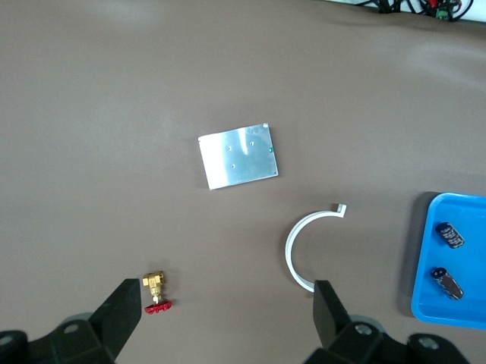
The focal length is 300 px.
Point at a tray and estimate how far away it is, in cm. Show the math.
Position in the image: (425, 303)
Edges: (448, 192), (448, 324)
Size in the image = 324 - 192 = 132 px
Actual size ~ 26.5 cm
Distance = focal length * actual size / size in the image = 300 * 26.5 / 132 = 60.2 cm
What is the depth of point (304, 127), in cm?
57.8
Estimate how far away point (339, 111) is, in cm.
57.7
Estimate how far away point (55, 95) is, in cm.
56.2
